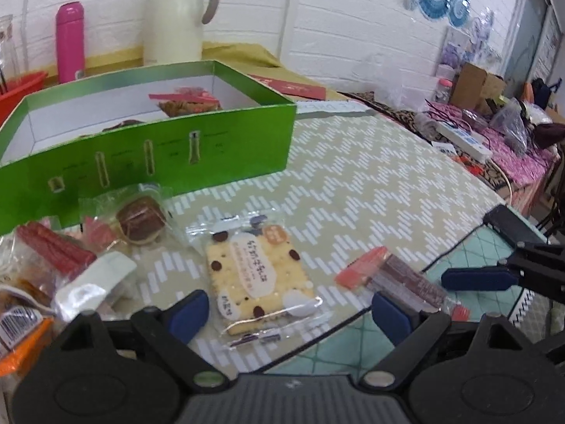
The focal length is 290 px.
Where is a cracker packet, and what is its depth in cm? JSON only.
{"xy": [263, 291], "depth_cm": 16.2}
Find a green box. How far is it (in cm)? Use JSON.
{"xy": [103, 164], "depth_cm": 16.8}
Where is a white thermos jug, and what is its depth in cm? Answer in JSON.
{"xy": [176, 17], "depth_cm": 42.2}
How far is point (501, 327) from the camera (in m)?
0.075
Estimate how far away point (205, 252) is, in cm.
18.8
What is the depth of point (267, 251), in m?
0.181
